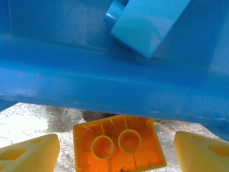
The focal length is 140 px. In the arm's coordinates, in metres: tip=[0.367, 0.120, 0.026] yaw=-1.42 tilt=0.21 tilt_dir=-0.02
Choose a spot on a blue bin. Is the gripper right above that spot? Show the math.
Blue bin: pixel (107, 82)
Going straight down, the gripper lands at: (116, 138)
Gap right in the image: about -0.004 m
Gap up in the image: about 0.047 m
Image right, in the arm's axes = (cos(yaw), sin(yaw)) = (cos(-1.42), sin(-1.42)) = (0.150, -0.989)
Image up, in the arm's axes = (-sin(yaw), cos(yaw)) = (0.989, 0.150)
Move = gap right * image right + gap up * image up = -0.004 * (0.150, -0.989) + 0.047 * (0.989, 0.150) = (0.046, 0.011) m
Target = tip + move = (0.367, 0.120) + (0.046, 0.011) = (0.413, 0.131) m
Length of the move = sqrt(0.046^2 + 0.011^2) = 0.047 m
Lined up (within 0.02 m)? 0.047 >= 0.02, so no
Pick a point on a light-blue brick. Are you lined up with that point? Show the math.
Light-blue brick: pixel (146, 24)
Going straight down, the gripper lands at: (116, 138)
Gap right in the image: about 0.011 m
Gap up in the image: about 0.066 m
Image right, in the arm's axes = (cos(yaw), sin(yaw)) = (cos(-1.42), sin(-1.42)) = (0.150, -0.989)
Image up, in the arm's axes = (-sin(yaw), cos(yaw)) = (0.989, 0.150)
Move = gap right * image right + gap up * image up = 0.011 * (0.150, -0.989) + 0.066 * (0.989, 0.150) = (0.067, -0.001) m
Target = tip + move = (0.367, 0.120) + (0.067, -0.001) = (0.434, 0.119) m
Length of the move = sqrt(0.067^2 + (-0.001)^2) = 0.067 m
Lined up (within 0.02 m)? 0.067 >= 0.02, so no
